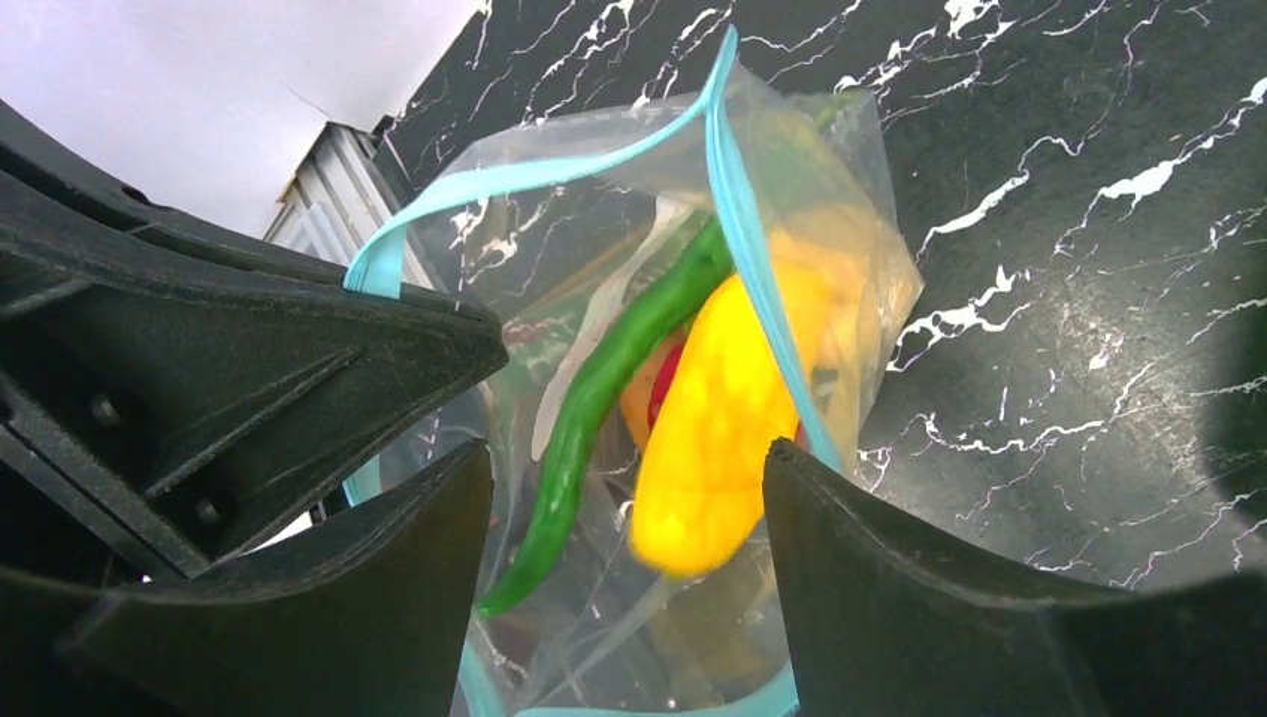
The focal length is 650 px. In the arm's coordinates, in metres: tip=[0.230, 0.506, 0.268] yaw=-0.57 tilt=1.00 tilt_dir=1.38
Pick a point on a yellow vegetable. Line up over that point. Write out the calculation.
Yellow vegetable: pixel (728, 410)
Going straight down, the gripper lands at: (842, 405)
Error right in the image: about -0.005 m
Error up in the image: about 0.005 m
Image right, in the arm's axes = (cos(yaw), sin(yaw)) = (cos(-0.57), sin(-0.57)) = (0.842, -0.540)
Image up, in the arm's axes = (-sin(yaw), cos(yaw)) = (0.540, 0.842)
Move = error right * image right + error up * image up = -0.005 * (0.842, -0.540) + 0.005 * (0.540, 0.842) = (-0.002, 0.007) m
New position = tip + move = (0.230, 0.506) + (-0.002, 0.007) = (0.228, 0.513) m
Length of the move = sqrt((-0.002)^2 + 0.007^2) = 0.007 m
Lined up before moving (within 0.02 m)? 0.007 < 0.02, so yes
